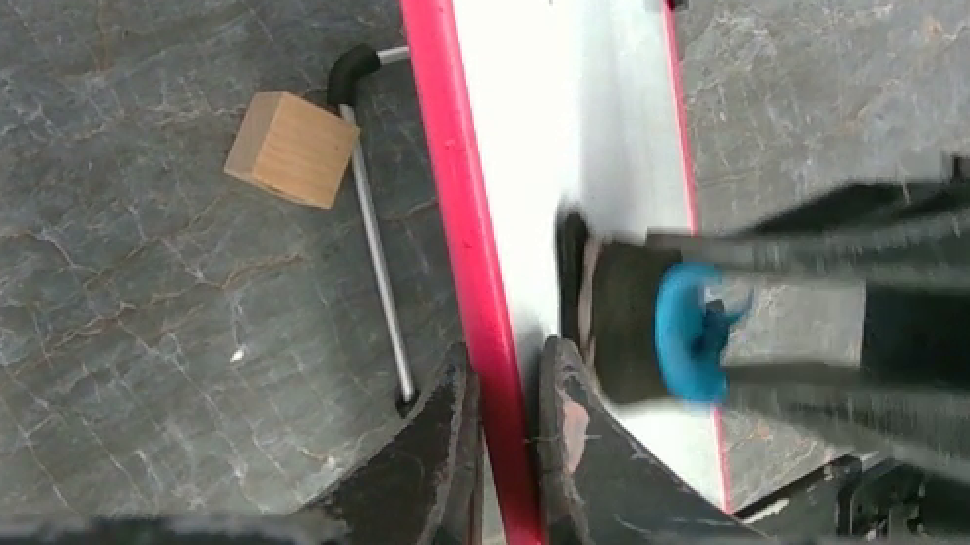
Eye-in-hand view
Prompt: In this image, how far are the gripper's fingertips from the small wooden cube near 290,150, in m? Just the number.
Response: 0.154

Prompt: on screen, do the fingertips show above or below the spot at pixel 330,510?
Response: above

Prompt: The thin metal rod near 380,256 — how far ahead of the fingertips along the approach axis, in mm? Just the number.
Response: 127

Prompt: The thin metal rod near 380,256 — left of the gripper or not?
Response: yes

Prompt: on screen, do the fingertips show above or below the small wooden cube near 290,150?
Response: below

